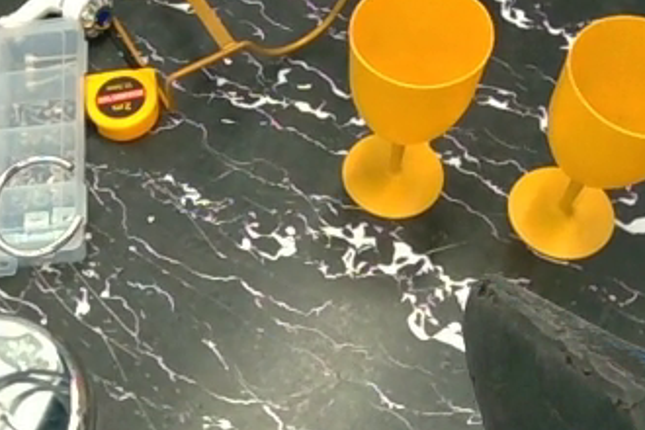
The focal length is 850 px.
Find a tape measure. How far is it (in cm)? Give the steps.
Pixel: (122, 92)
Edge pixels: (86, 109), (158, 102)
Size in the image = √((158 - 86)² + (109 - 102)²) = 72 px
Physical size ≈ 5.7 cm
Distance from the camera = focal length × physical size / size in the image = 850 × 5.7 / 72 = 67.3 cm
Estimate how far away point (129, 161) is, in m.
0.658
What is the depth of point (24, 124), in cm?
63.2
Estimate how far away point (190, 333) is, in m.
0.587
